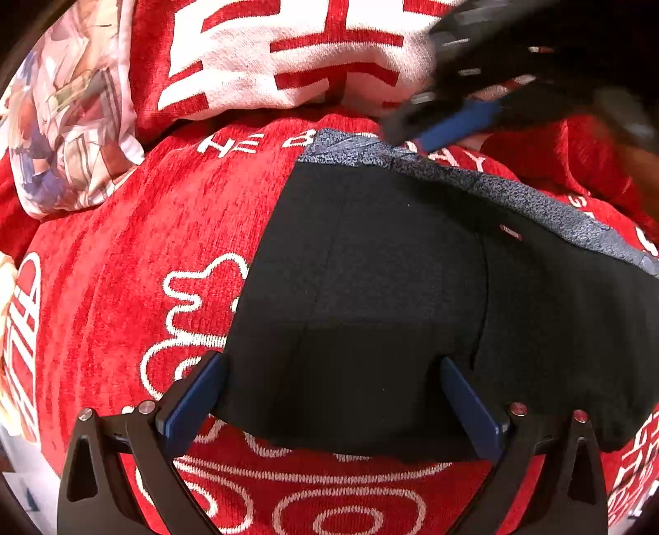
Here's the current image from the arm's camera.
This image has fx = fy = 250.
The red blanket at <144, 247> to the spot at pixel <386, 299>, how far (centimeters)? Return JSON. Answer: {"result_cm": 17.4}
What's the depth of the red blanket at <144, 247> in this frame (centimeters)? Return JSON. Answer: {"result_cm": 15.3}
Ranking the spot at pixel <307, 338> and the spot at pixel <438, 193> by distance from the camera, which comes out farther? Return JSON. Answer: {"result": "spot at pixel <438, 193>"}
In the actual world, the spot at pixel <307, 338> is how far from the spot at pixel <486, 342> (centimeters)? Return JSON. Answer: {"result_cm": 9.6}
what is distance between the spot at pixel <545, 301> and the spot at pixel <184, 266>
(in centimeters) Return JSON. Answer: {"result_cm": 23.9}
